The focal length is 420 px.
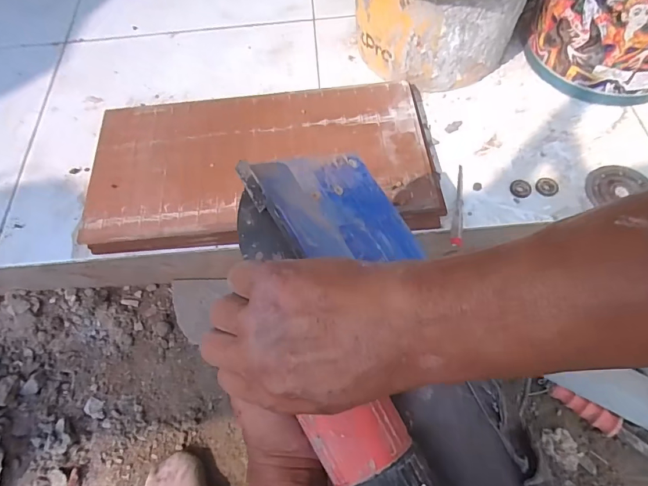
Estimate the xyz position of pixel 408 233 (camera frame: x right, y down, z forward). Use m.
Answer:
(0.075, -0.008, 0.371)

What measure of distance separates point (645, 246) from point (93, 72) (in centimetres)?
93.0

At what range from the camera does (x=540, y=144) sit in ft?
2.18

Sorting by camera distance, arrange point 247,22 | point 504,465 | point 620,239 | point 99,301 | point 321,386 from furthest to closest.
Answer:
1. point 247,22
2. point 99,301
3. point 504,465
4. point 321,386
5. point 620,239

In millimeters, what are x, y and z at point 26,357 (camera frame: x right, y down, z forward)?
(-479, 185, 675)

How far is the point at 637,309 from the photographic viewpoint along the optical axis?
0.441ft

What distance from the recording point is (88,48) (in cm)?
84.8

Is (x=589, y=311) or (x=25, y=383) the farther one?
(x=25, y=383)

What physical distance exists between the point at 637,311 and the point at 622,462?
1.986 ft

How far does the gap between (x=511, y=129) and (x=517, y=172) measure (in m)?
0.09

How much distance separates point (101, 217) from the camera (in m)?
0.59

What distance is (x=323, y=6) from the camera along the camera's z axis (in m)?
0.86

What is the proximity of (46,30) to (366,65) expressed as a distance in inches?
26.67

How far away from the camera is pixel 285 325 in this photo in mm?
205

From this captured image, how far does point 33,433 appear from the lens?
2.019ft

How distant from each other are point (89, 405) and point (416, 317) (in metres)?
0.65

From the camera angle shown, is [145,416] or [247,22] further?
[247,22]

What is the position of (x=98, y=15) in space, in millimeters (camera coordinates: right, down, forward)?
(-480, -484, 893)

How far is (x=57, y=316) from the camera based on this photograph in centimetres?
69.2

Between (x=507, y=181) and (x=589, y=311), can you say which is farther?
(x=507, y=181)

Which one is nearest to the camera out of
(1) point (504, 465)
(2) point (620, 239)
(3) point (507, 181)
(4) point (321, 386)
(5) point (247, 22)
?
(2) point (620, 239)

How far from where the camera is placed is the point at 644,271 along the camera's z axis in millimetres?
133

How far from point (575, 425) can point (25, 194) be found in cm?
89.8
